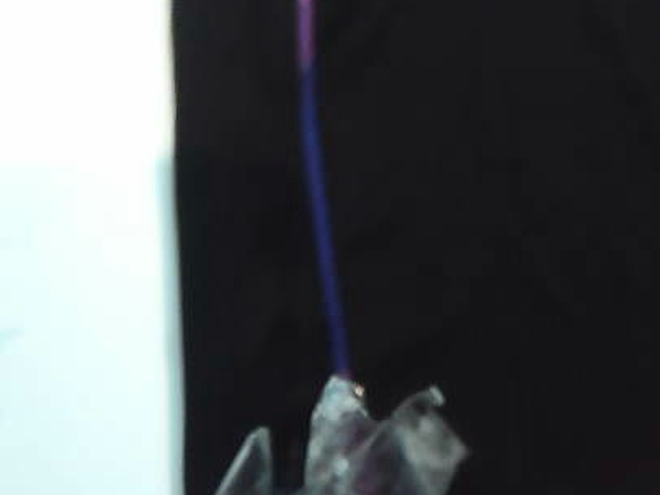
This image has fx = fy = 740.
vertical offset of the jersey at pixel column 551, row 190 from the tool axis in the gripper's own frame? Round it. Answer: Down: 0.03 meters
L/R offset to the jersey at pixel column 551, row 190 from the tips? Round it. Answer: Right: 0.07 meters
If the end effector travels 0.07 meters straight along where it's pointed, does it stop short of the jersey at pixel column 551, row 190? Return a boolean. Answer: True
